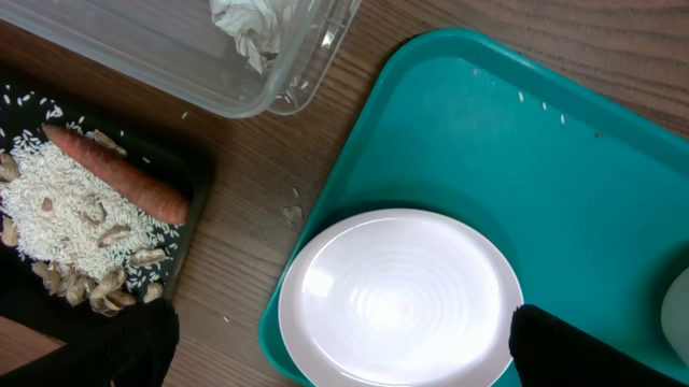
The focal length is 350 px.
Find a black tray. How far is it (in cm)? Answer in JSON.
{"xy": [39, 311], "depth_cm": 30.1}
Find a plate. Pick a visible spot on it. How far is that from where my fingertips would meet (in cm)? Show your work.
Where the fingertips would meet: pixel (342, 318), depth ~ 9.5 cm
Plate: pixel (401, 296), depth ~ 28.5 cm
Forward = object depth - fingertip depth = 28.5 - 9.5 = 19.0 cm
Right of the fingertips ~ 4.6 cm
Down from the fingertips ~ 4.9 cm
Straight-line distance = sqrt(forward**2 + right**2 + down**2) = sqrt(19.0**2 + 4.6**2 + 4.9**2) = 20.2 cm
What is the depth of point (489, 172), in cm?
25.4
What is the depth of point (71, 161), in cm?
27.1
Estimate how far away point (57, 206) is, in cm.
28.1
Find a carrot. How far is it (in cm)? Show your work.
Position in the image: (152, 194)
Edge pixels: (108, 183), (123, 160)
Size in the image = sqrt((123 - 108)**2 + (183 - 160)**2) = 27 px
Actual size ~ 2.0 cm
Depth = focal length * actual size / size in the image = 350 * 2.0 / 27 = 25.9 cm
